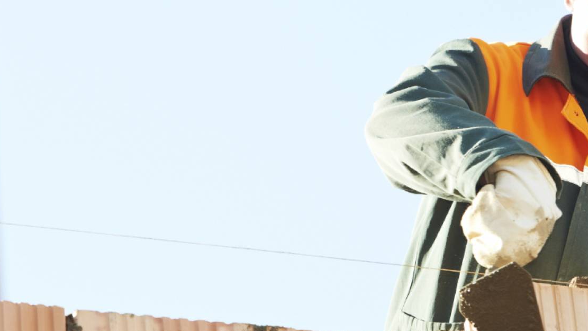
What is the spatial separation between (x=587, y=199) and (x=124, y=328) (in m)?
2.32

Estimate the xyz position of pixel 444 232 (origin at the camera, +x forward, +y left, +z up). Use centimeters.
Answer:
(900, -34, -15)

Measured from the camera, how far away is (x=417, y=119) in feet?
27.5

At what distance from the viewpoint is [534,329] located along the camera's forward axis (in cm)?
750

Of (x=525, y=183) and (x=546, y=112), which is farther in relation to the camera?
(x=546, y=112)

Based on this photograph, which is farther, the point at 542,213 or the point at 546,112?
the point at 546,112

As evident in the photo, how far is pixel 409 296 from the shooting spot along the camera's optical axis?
910 centimetres

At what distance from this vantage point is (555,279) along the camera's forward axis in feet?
29.9

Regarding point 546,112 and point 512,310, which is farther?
point 546,112

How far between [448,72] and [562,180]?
384 millimetres

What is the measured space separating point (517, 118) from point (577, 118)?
0.14 m

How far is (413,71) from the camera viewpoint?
8.90 m

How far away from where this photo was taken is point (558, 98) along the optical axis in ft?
31.2

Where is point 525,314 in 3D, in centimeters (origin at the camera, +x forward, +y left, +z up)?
(751, -44, -28)

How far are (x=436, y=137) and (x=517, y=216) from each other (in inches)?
16.5

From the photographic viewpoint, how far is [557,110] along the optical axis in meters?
9.50

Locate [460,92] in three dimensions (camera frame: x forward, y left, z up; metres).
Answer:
(9.10, -0.38, 0.17)

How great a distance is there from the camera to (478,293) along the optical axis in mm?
7453

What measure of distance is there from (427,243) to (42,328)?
7.75ft

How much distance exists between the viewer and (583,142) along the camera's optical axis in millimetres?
9430

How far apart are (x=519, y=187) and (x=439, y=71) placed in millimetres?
1248
